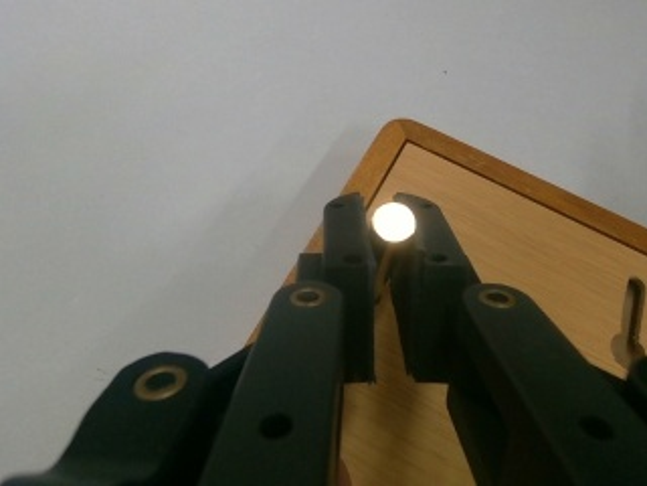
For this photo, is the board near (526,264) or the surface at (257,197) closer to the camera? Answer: The board near (526,264).
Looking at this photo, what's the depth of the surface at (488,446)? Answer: 66 mm.
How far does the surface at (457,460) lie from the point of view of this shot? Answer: 95 mm.
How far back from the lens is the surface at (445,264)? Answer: 79 mm.
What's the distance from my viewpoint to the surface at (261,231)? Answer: 136 mm.
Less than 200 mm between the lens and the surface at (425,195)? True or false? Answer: True.
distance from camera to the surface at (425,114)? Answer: 170 mm.
